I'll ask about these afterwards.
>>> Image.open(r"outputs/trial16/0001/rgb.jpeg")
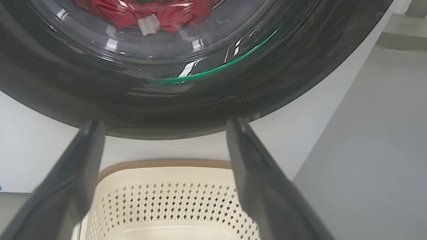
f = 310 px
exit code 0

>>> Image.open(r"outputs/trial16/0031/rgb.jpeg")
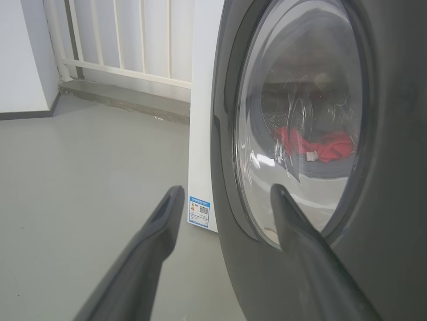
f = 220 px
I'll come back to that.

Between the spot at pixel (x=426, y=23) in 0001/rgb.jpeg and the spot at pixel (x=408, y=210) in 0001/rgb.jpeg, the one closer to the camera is the spot at pixel (x=408, y=210) in 0001/rgb.jpeg.
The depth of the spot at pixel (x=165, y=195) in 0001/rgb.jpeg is 0.55 m.
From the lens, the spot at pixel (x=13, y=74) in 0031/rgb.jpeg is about 1.15 m away.
